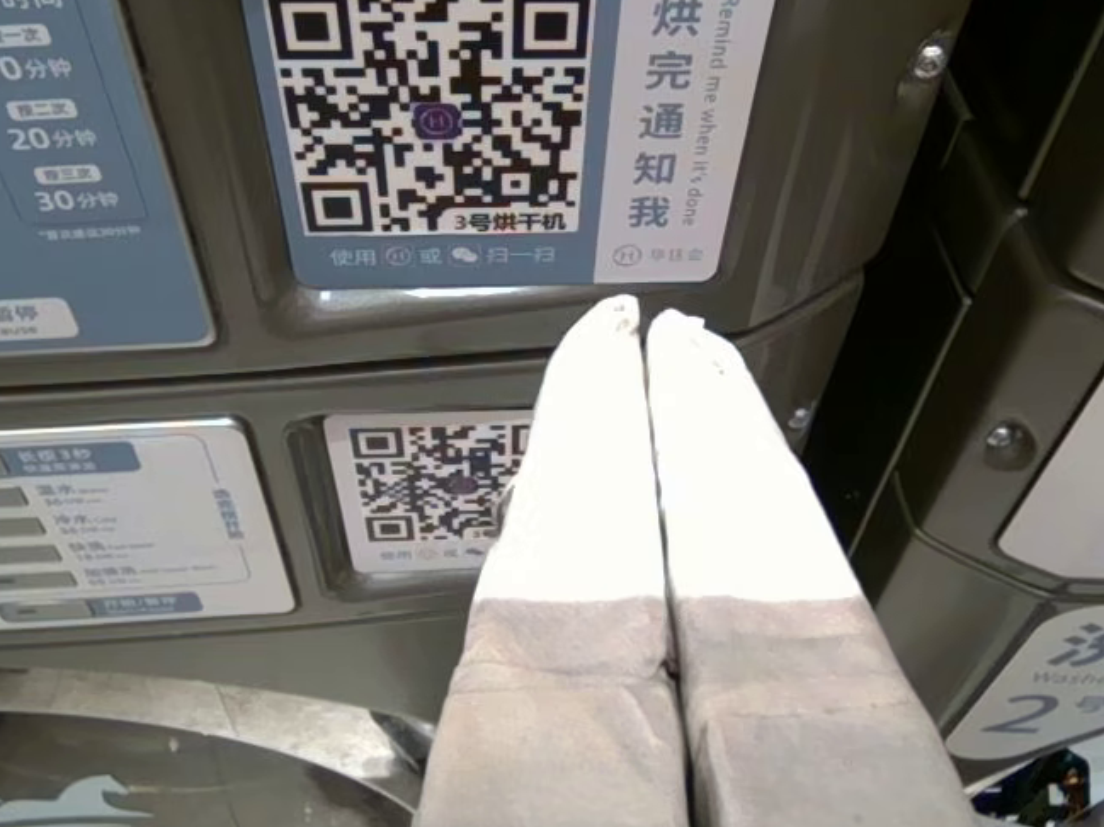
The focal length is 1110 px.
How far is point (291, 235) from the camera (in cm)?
25.4
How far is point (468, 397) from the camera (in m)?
0.31
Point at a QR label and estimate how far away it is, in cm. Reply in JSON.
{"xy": [438, 72], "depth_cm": 22.8}
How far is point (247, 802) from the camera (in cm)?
58.8
